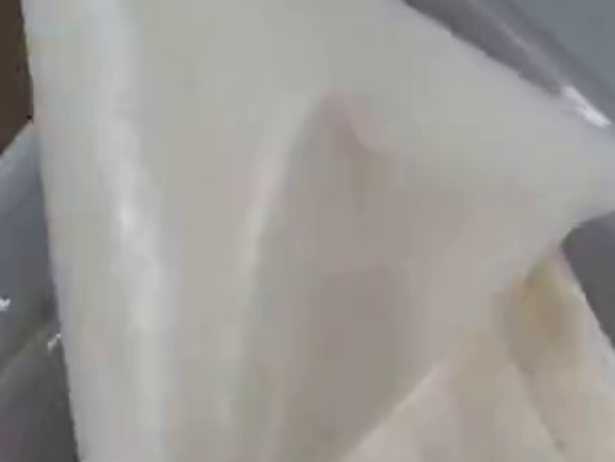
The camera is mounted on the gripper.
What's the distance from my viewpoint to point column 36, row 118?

~0.143m

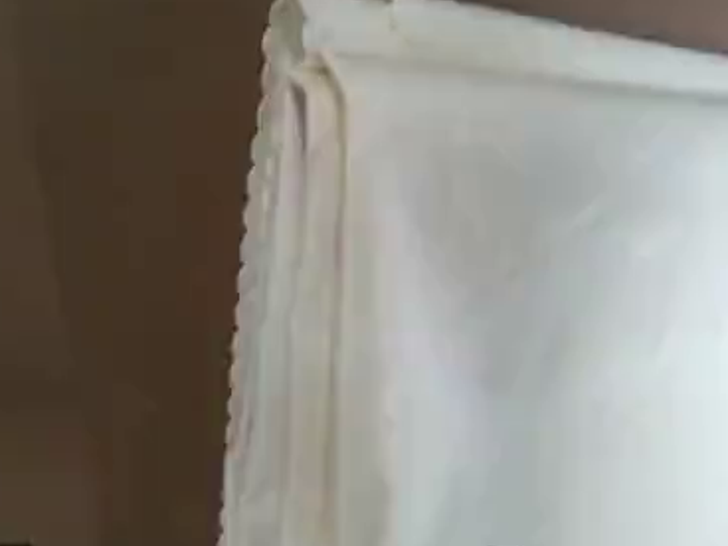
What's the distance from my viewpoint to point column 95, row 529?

~0.155m

